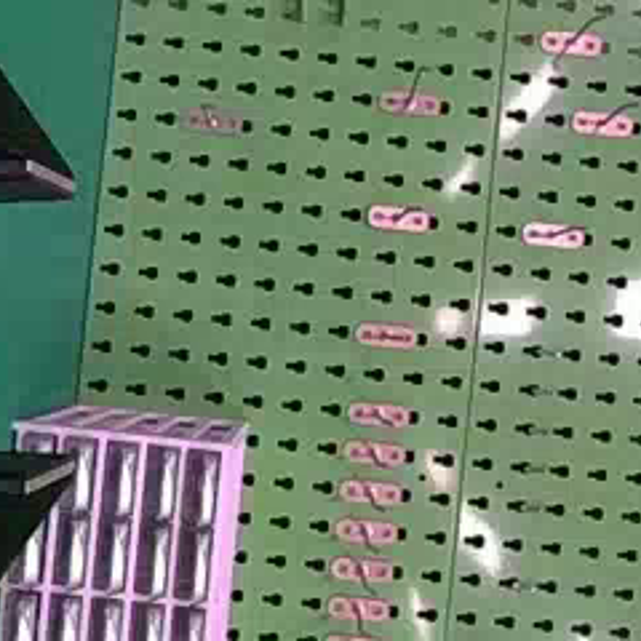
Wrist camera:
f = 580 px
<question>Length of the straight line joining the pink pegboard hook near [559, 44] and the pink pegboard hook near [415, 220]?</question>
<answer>296 mm</answer>
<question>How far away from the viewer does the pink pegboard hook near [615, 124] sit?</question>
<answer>739 mm</answer>
